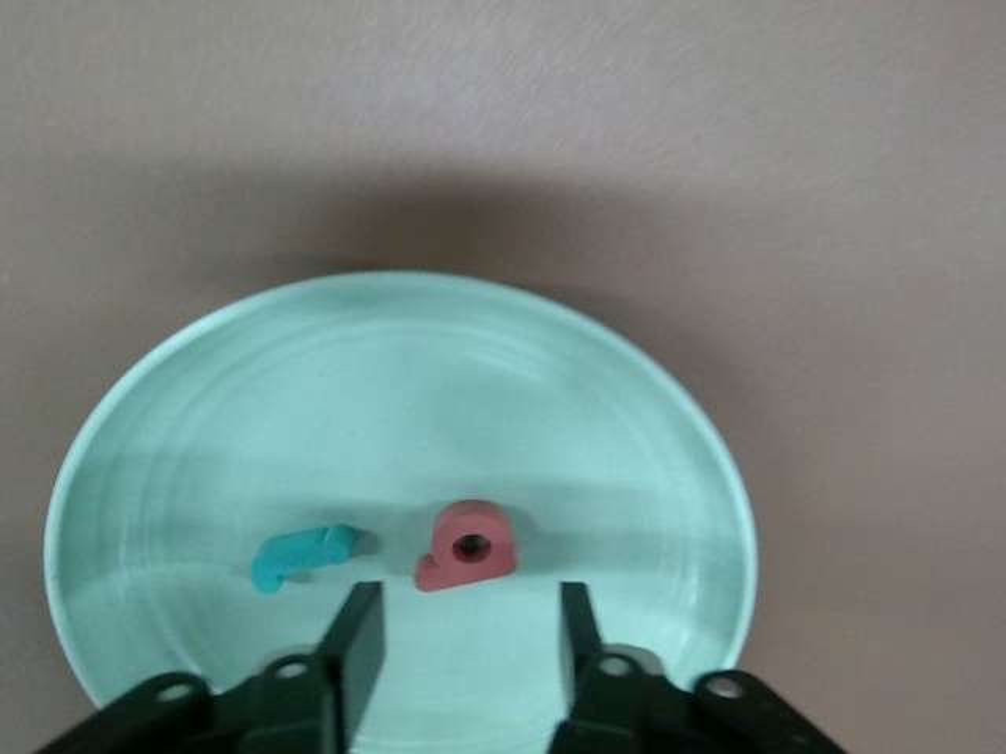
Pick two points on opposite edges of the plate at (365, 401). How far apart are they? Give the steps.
Physical span ≈ 18.5 cm
Edges: (51, 512), (748, 512)
Apparent span = 748 - 51 = 697 px
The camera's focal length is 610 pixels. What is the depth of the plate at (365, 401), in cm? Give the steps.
Distance = focal length · physical span / apparent span = 610 · 18.5 / 697 = 16.2 cm
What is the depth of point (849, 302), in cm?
17.5
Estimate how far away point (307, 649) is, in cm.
12.4
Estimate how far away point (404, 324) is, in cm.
16.1
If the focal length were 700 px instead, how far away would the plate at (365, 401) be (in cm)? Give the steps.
Distance = focal length · physical span / apparent span = 700 · 18.5 / 697 = 18.6 cm
